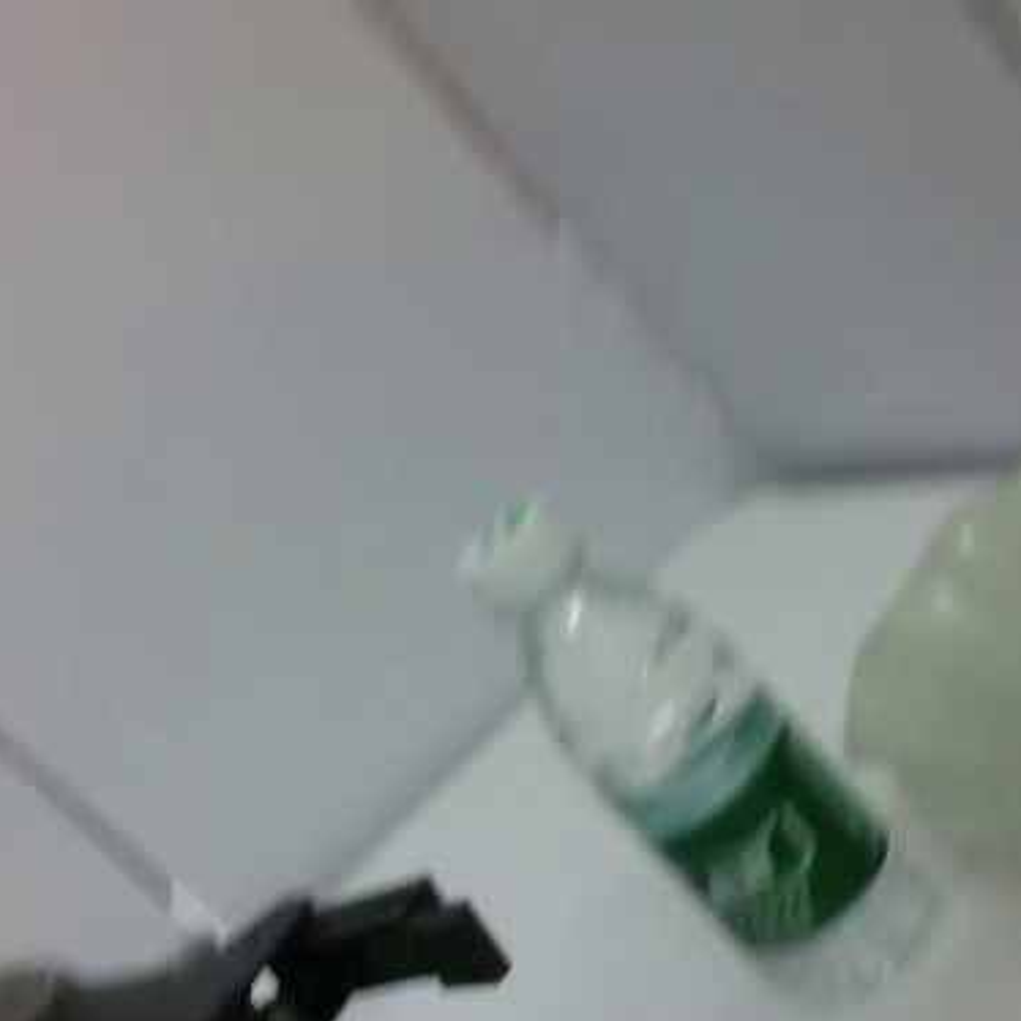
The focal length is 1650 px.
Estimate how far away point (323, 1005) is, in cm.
43.5
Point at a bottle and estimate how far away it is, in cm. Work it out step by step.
Location: (648, 697)
Edge pixels: (494, 523), (890, 975)
Size in pixels = √((890 - 494)² + (975 - 523)²) = 601 px
Physical size ≈ 17.8 cm
Distance = focal length · physical size / size in pixels = 1650 · 17.8 / 601 = 48.9 cm
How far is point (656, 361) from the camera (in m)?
0.911
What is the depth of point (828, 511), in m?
0.836
